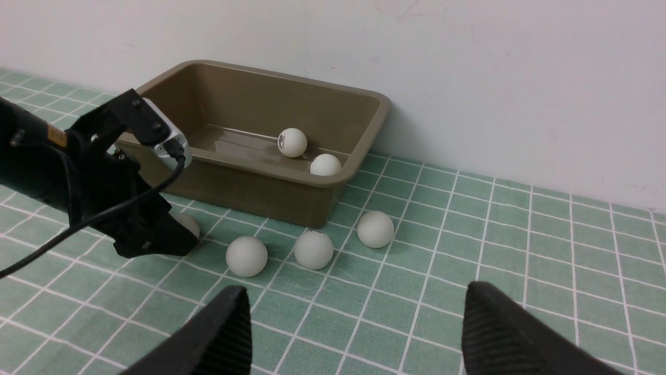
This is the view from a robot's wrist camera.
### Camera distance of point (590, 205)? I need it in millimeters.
Looks like 603 mm.

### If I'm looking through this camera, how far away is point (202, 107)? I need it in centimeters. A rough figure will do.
It's about 70 cm away.

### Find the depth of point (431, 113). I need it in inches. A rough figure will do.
Close to 25 in.

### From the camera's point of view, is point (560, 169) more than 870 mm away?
No.

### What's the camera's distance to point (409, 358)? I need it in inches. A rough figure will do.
Close to 16 in.

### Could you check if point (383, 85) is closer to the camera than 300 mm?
No.

